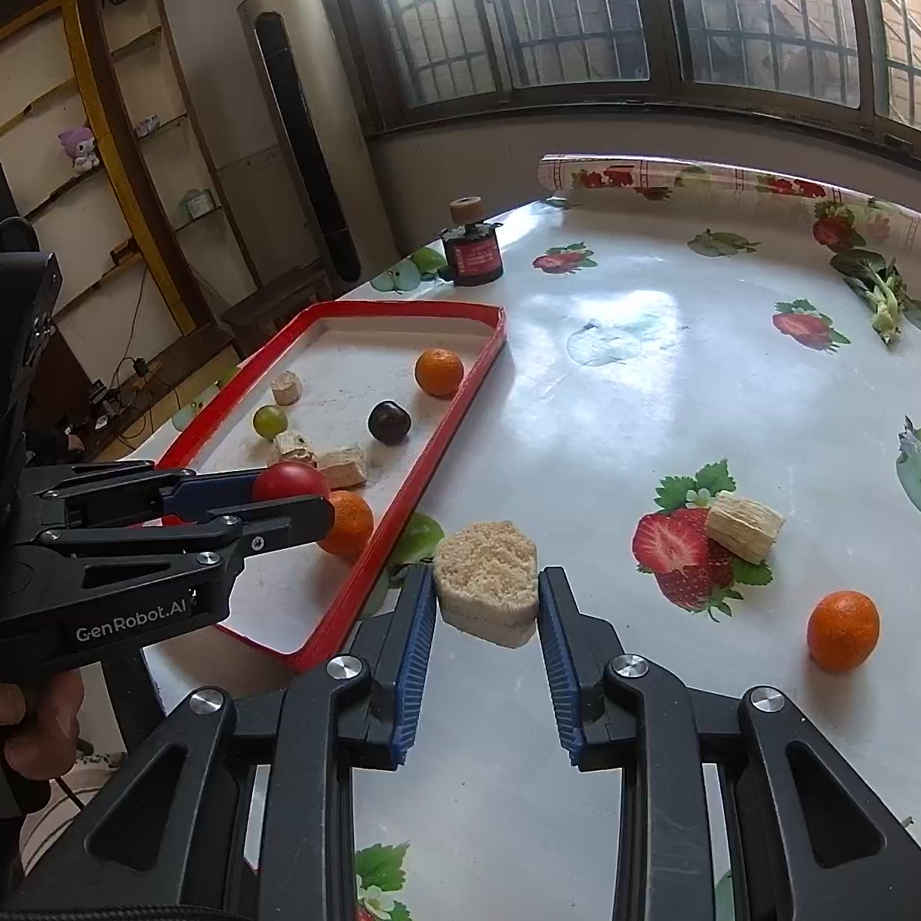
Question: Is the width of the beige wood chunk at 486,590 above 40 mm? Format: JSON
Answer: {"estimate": false}

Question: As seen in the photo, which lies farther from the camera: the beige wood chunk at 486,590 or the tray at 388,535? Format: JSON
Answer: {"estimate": "tray"}

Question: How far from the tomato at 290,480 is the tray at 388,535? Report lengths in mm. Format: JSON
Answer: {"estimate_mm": 69}

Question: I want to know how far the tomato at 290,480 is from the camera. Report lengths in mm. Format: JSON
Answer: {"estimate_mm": 179}

